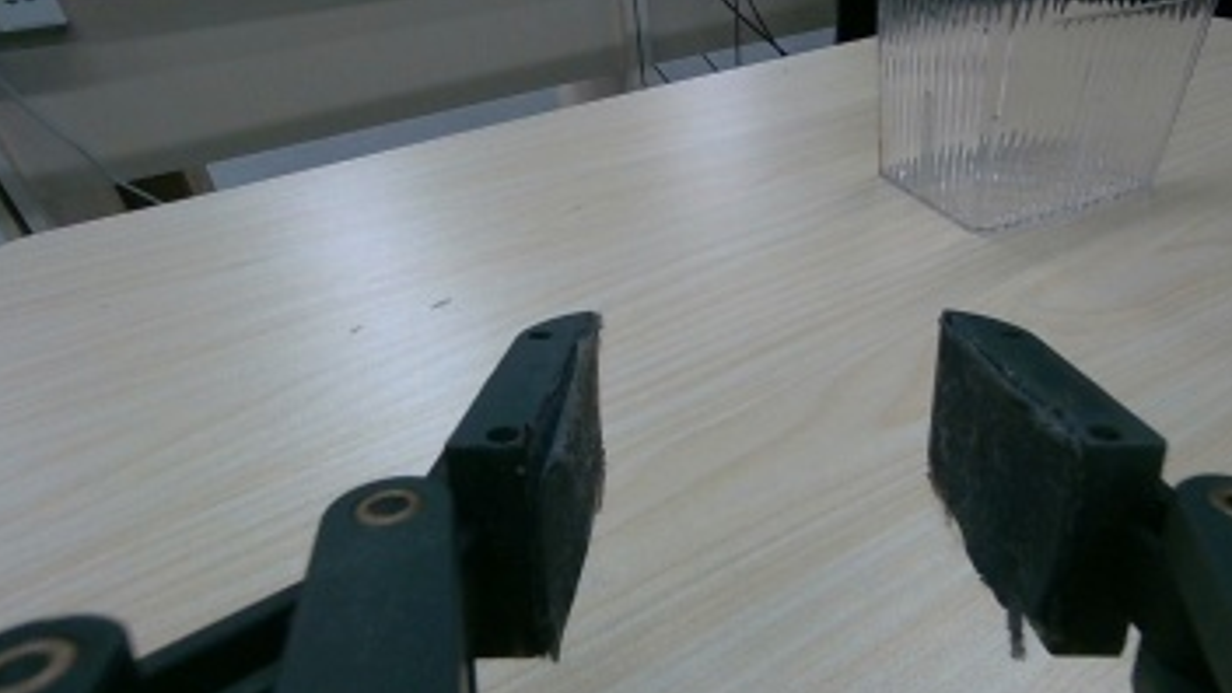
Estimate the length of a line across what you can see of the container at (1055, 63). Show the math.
Real size: about 12.2 cm
Edge pixels: (880, 63), (1191, 63)
Size in the image = 1191 - 880 = 311 px
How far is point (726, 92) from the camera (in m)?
0.500
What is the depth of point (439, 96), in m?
1.442
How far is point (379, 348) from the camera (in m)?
0.273
